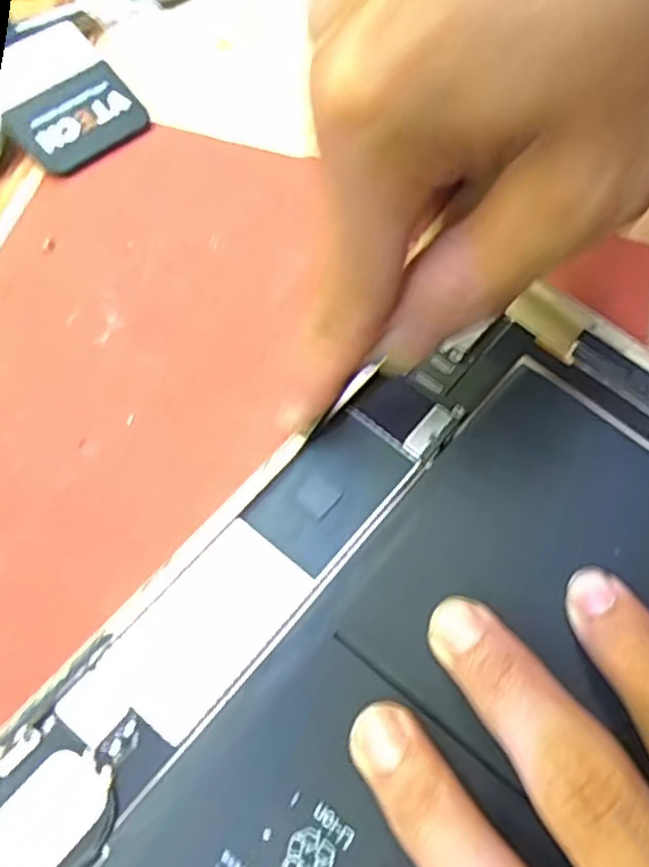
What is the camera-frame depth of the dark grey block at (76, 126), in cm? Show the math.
Edge pixels: (22, 151), (130, 90)
Physical span across the line of sight ≈ 3.9 cm
Span in the image = √((130 − 22)² + (151 − 90)²) = 124 px
Focal length ≈ 710 px
Depth = focal length × physical span / span in the image = 710 × 3.9 / 124 = 22.3 cm
